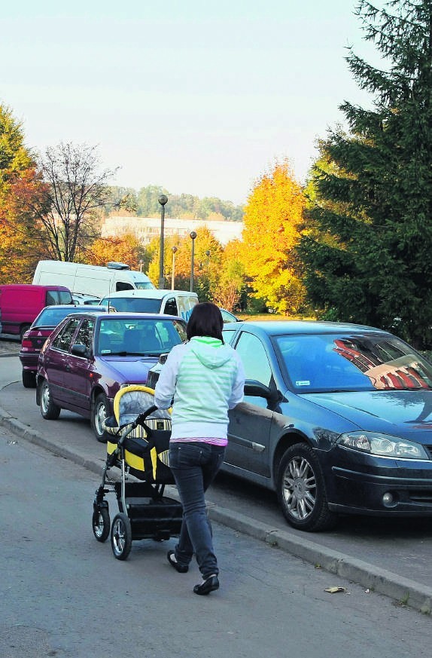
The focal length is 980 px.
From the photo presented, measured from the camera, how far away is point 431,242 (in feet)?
68.1

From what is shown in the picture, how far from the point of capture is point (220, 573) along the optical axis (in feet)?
20.7

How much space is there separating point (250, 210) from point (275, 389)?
56148mm

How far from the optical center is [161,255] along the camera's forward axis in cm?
3538

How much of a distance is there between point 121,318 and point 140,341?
1.50 ft

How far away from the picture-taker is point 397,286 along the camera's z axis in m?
21.0

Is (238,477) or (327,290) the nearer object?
(238,477)

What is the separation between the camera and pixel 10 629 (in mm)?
4988

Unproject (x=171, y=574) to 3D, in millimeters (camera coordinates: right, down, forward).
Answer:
(-279, 1555, 6227)

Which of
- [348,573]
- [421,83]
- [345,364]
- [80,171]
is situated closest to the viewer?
[348,573]

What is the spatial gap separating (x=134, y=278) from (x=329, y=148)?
16426 millimetres

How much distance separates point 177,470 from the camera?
5.80m

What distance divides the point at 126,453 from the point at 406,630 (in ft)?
7.93

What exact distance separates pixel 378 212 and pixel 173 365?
57.7ft

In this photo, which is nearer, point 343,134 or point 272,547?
point 272,547

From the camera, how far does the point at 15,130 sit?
70.5 metres

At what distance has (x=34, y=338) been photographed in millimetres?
19000

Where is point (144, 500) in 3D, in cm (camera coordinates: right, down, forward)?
(-51, 121, 695)

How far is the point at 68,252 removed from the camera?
184 feet

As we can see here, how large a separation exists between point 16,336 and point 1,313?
1065 mm

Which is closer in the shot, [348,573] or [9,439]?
[348,573]

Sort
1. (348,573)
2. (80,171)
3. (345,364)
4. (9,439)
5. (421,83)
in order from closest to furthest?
(348,573)
(345,364)
(9,439)
(421,83)
(80,171)

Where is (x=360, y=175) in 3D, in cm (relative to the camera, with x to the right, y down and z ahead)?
(330, -349, 2236)
